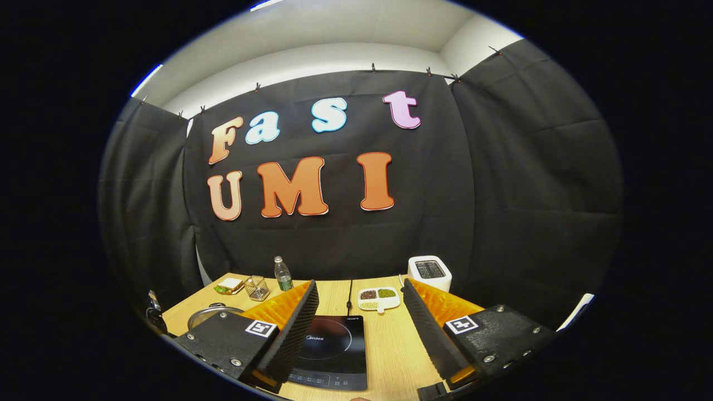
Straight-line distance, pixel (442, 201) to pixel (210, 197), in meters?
1.400 m
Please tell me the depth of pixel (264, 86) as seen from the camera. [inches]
34.9 in
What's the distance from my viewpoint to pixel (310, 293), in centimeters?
12.3 cm
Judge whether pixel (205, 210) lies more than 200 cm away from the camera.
No
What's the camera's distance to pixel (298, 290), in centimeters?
12.5 cm
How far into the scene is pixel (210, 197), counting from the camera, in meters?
0.849 m
